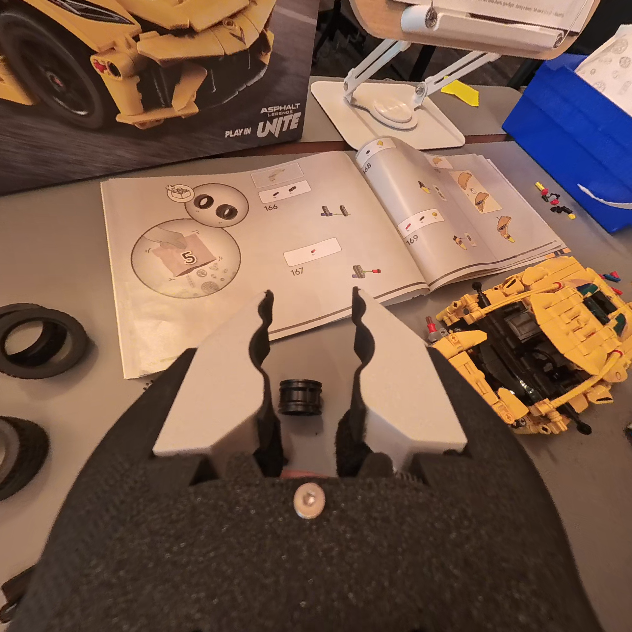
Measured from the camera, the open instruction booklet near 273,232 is 25.7 cm away.
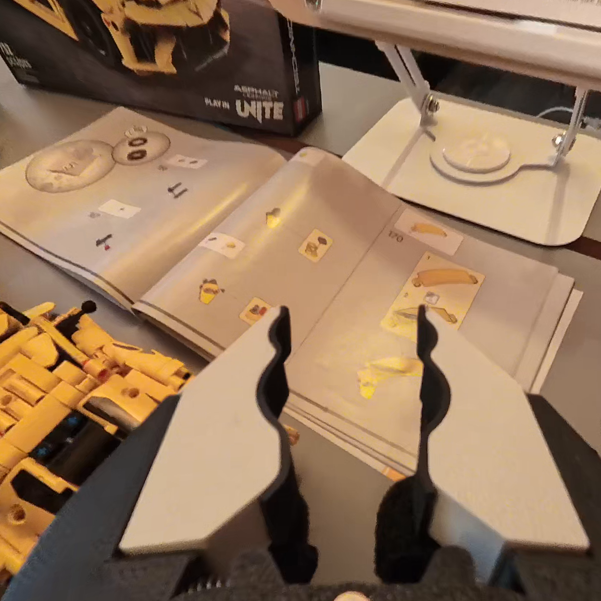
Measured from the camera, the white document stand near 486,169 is 34.5 cm away.
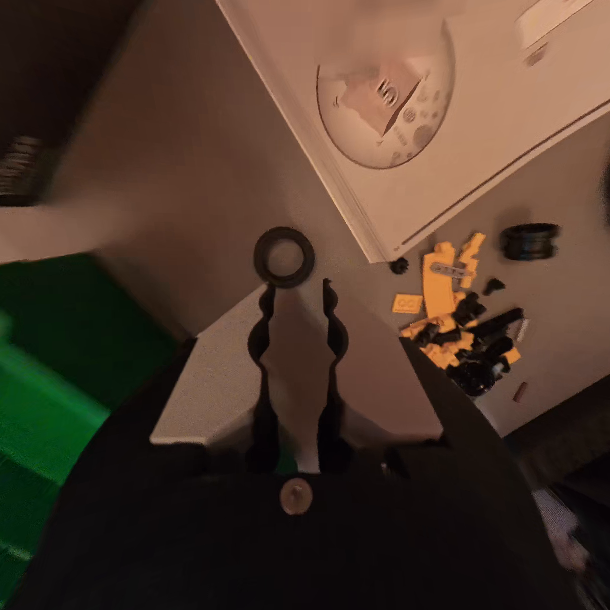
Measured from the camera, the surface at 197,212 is 17.8 cm away.
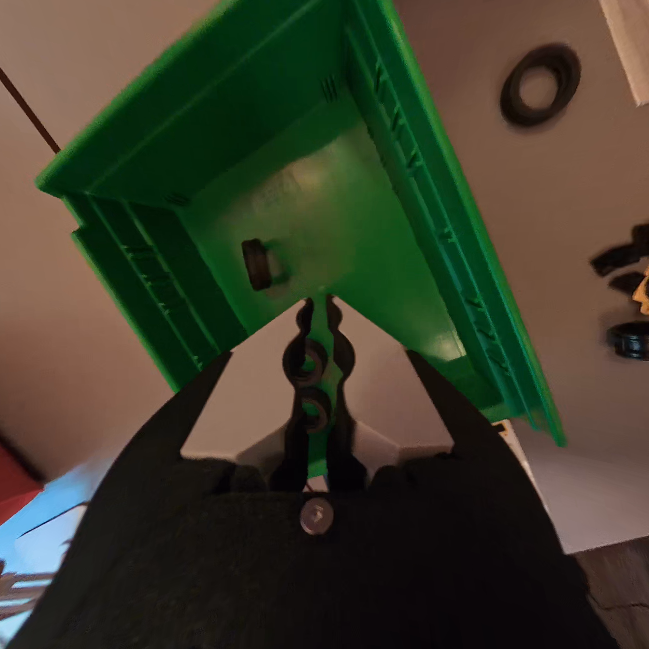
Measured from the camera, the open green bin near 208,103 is 16.8 cm away.
